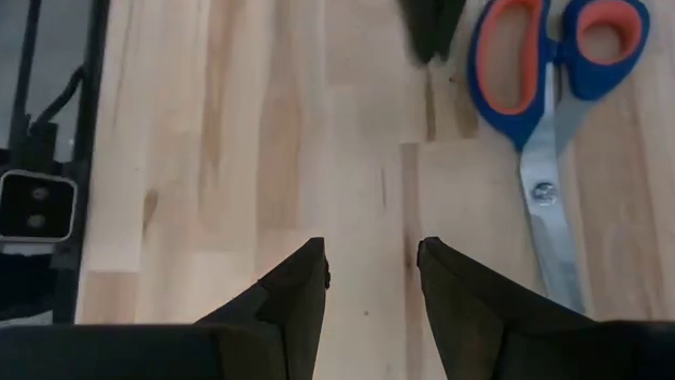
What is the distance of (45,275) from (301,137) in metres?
0.221

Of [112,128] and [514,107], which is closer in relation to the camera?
[514,107]

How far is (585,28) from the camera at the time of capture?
0.179 m

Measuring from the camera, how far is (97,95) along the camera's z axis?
275 millimetres

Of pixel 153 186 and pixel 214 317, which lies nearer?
pixel 214 317

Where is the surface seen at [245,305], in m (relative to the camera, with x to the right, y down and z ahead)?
(-0.017, 0.021, 0.064)

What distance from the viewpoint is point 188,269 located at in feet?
0.747

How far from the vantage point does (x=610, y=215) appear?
0.165 metres

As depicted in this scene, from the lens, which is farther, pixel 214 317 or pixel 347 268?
pixel 347 268

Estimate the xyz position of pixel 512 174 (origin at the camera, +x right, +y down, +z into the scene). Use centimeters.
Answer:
(9.2, -0.8, 18.1)

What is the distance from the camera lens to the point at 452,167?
190 millimetres

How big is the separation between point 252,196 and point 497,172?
14.5 cm

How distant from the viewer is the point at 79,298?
24.9 centimetres

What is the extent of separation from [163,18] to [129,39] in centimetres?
3.3

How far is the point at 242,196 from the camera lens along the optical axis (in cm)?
22.5

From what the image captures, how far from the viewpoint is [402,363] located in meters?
0.182

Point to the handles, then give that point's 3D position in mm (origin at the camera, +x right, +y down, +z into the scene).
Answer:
[542, 83], at (106, -55, 177)
